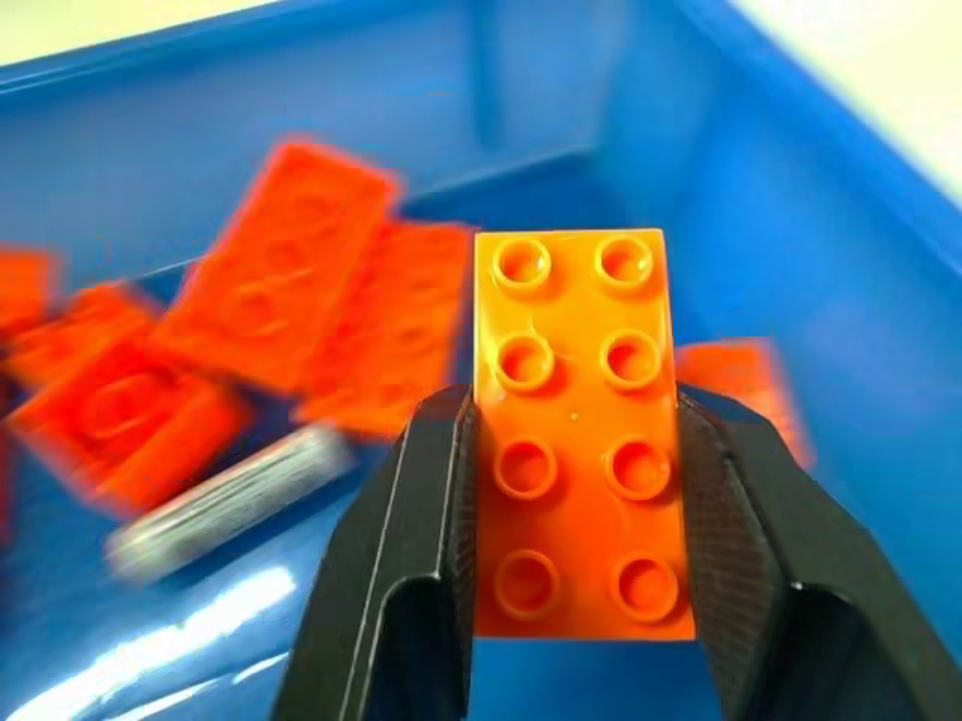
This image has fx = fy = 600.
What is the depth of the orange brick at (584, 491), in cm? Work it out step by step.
Physical span ≈ 6.0 cm
Edge pixels: (581, 229), (586, 638)
Apparent span = sqrt((586 - 581)^2 + (638 - 229)^2) = 409 px
Depth = focal length * physical span / apparent span = 600 * 6.0 / 409 = 8.8 cm
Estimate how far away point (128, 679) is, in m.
0.123
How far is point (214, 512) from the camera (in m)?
0.126
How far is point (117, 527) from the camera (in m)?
0.136
